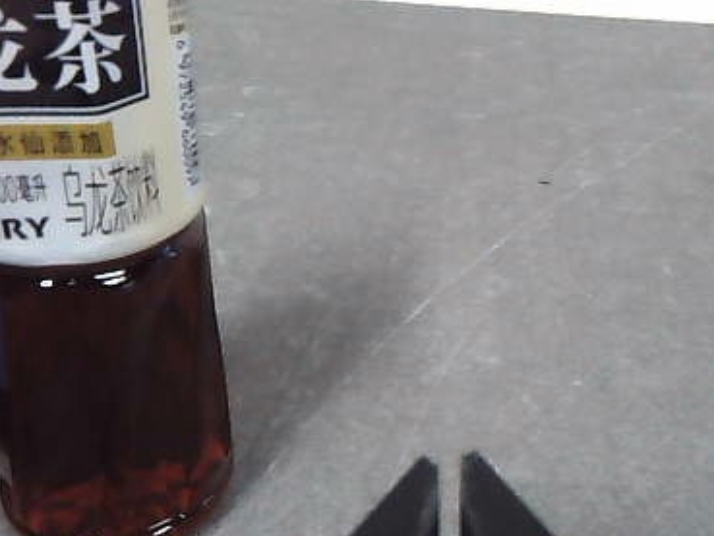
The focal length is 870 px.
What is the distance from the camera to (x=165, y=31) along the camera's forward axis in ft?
0.602

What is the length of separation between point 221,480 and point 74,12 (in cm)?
14.7

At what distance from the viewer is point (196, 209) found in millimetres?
212

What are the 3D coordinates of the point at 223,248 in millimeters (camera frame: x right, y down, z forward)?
(-58, -8, 387)

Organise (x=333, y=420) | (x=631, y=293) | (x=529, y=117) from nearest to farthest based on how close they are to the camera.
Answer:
(x=333, y=420) < (x=631, y=293) < (x=529, y=117)

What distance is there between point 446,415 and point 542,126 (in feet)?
0.857

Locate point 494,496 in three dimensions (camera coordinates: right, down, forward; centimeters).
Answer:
(1.7, 2.8, 10.4)

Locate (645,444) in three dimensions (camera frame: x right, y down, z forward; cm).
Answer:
(9.9, 6.1, 29.2)

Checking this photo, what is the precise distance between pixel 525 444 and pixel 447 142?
0.236m

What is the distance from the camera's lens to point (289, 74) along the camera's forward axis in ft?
1.841

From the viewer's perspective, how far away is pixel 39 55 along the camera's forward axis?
170mm

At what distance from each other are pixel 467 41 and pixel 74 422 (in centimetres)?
47.9

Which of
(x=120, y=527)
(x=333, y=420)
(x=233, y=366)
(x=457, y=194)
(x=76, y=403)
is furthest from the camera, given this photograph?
(x=457, y=194)

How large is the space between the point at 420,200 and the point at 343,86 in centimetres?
14.9

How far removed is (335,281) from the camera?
1.212 feet

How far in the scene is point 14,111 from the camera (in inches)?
6.90

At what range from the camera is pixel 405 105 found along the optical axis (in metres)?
0.527

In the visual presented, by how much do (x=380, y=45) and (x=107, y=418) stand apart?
0.446 metres

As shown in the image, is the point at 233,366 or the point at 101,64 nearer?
the point at 101,64

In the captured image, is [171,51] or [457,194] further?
[457,194]

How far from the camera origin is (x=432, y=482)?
109 millimetres

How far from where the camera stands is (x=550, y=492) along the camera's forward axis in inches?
10.76
